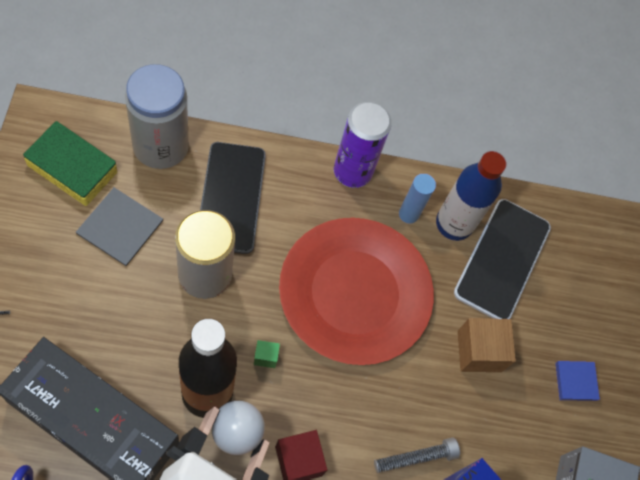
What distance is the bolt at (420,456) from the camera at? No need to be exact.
39 inches

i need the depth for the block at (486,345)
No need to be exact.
40 inches

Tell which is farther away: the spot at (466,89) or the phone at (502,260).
the spot at (466,89)

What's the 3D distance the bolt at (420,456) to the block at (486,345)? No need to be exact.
6 inches

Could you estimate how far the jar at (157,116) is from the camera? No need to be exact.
40 inches

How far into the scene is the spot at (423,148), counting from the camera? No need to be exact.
89 inches

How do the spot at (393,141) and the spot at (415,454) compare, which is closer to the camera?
the spot at (415,454)

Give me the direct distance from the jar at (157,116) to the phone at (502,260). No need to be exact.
19 inches

